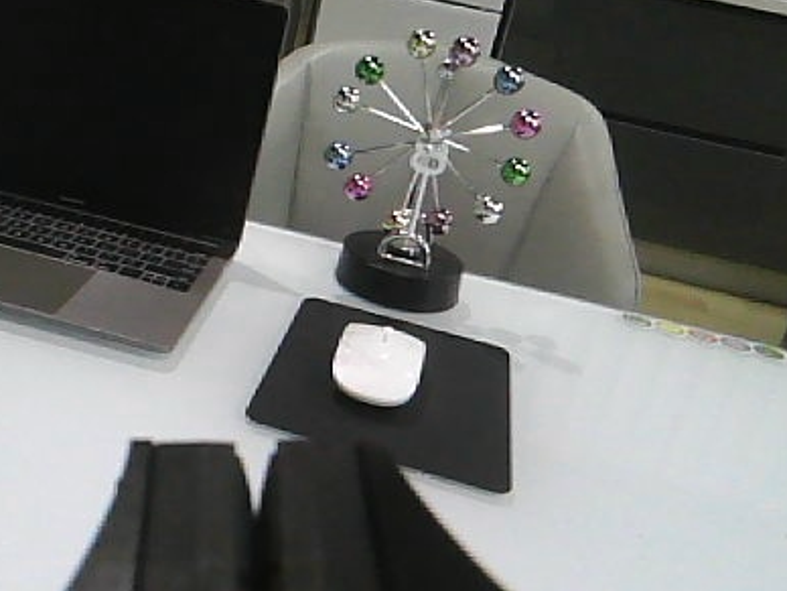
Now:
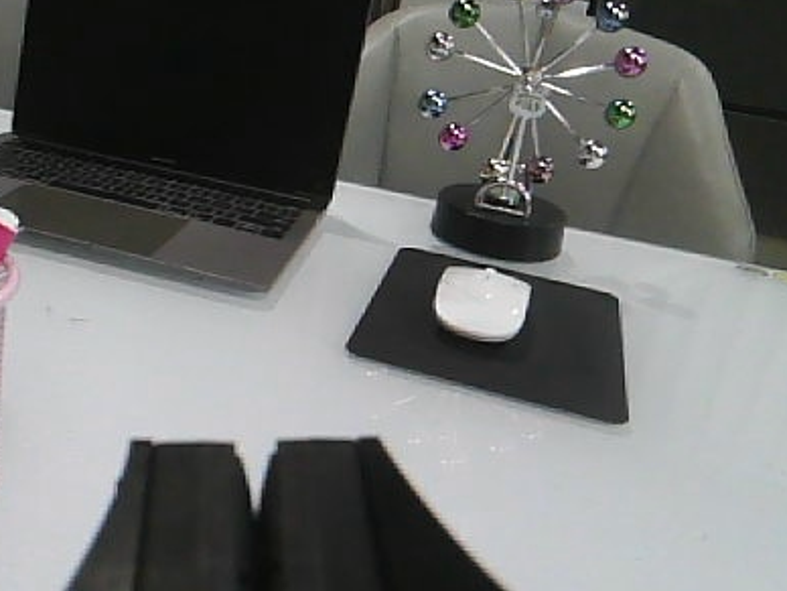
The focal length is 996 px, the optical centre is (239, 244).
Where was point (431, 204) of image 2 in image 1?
[336, 248]
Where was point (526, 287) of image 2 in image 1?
[421, 347]
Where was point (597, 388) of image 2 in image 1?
[483, 454]
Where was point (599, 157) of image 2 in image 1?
[495, 213]
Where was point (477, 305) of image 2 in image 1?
[374, 368]
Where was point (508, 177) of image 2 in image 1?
[409, 230]
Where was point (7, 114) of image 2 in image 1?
out of view
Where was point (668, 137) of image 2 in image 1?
[563, 182]
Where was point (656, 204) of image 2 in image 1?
[550, 247]
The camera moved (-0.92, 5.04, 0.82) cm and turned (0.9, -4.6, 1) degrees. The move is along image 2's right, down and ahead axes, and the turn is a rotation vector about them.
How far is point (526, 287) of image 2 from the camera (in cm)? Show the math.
In image 1: (421, 347)
Lens distortion: small
Without the rotation = (421, 347) rotated by (-0.9, 4.6, -1) degrees = (507, 361)
Parallax in y = 361 - 287 = 74 px
Pixels from centre = 361 - 244 = 117 px
Depth = (focal length * move down - pixels from centre * move ahead) / parallax = (996 * 5.04 - 117 * 0.82) / 74 = (5019.84 - 95.94) / 74 = 4923.9 / 74 = 66.5 cm
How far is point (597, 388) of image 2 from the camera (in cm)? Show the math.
In image 1: (483, 454)
Lens distortion: small
Without the rotation = (483, 454) rotated by (-0.9, 4.6, -1) degrees = (575, 470)
Parallax in y = 470 - 388 = 82 px
Pixels from centre = 470 - 244 = 226 px
Depth = (focal length * move down - pixels from centre * move ahead) / parallax = (996 * 5.04 - 226 * 0.82) / 82 = (5019.84 - 185.32) / 82 = 4834.52 / 82 = 59.0 cm
